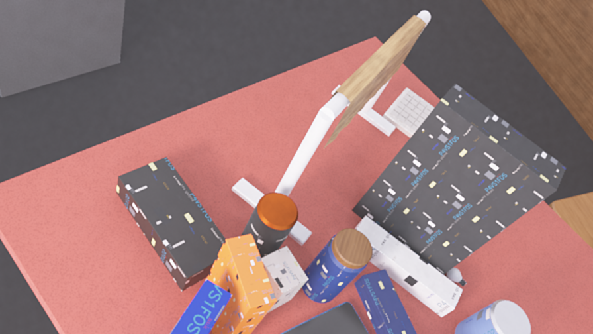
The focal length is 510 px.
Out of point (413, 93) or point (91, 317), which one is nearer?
point (91, 317)

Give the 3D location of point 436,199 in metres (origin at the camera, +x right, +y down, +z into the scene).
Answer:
(0.230, 0.054, 0.836)

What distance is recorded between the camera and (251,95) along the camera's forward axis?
1062mm

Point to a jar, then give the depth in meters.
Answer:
(337, 265), 0.738 meters

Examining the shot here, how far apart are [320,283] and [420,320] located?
8.65 inches

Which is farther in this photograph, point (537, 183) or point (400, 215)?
point (400, 215)

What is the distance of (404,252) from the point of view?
90.3 cm

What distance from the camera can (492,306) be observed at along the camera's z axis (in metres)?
0.816

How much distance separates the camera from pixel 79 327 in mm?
698

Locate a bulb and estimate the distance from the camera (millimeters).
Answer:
[456, 276], 937 millimeters

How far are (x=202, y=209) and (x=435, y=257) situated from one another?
421 mm

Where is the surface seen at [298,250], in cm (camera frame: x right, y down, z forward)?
(0.3, 14.5, 88.2)

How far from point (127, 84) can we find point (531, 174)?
1.810m

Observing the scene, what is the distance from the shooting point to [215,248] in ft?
2.547

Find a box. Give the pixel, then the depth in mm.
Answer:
[284, 275], 750 mm

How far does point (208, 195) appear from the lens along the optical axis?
0.888m

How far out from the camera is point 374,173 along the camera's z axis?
3.439 ft

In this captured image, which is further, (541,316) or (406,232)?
(541,316)

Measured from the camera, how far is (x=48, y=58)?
191.4 centimetres

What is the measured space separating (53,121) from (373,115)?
1352 millimetres
